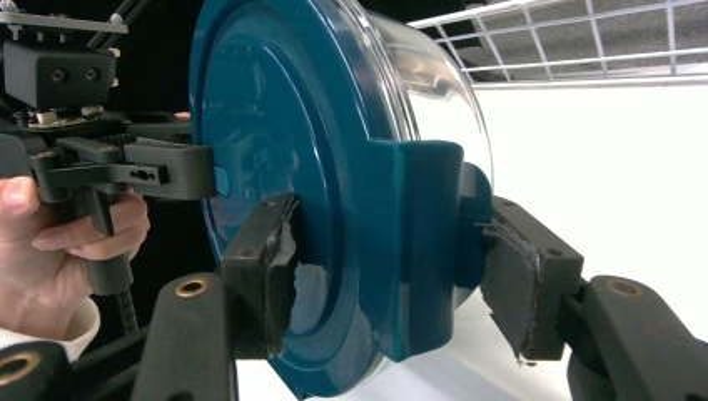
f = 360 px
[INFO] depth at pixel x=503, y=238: 3 in
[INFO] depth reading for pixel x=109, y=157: 6 in
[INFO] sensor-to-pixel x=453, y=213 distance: 3 in
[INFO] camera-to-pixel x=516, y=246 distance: 3 in
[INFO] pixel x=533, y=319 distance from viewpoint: 3 in
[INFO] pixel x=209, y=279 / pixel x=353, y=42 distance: 2 in
